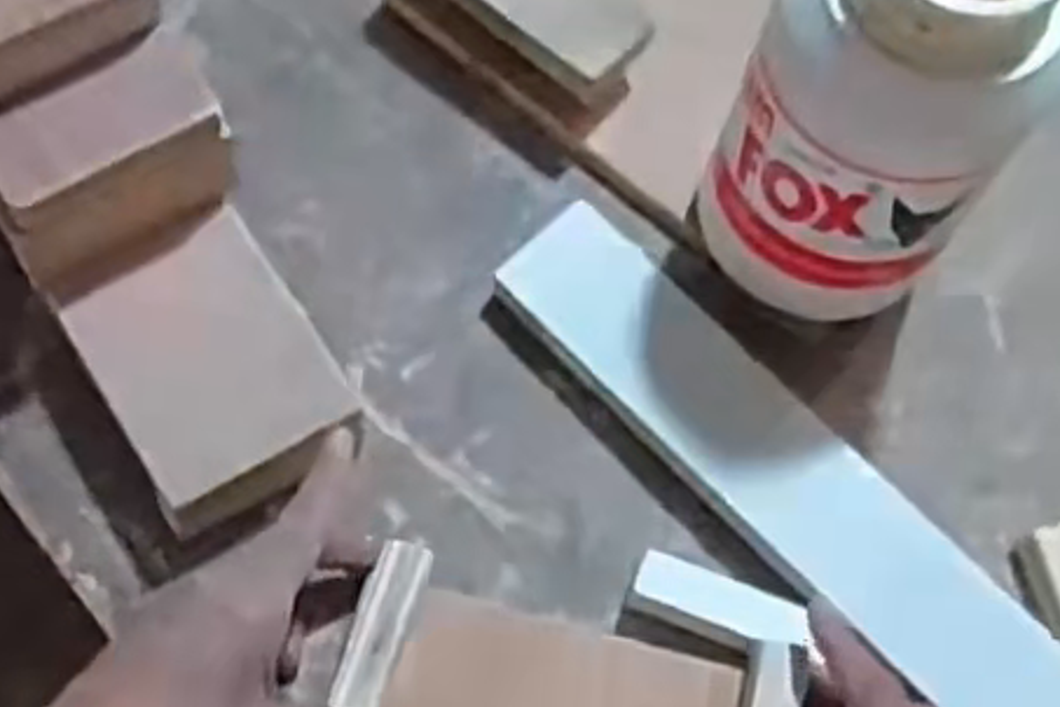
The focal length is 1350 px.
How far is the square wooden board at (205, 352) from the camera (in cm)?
50.7
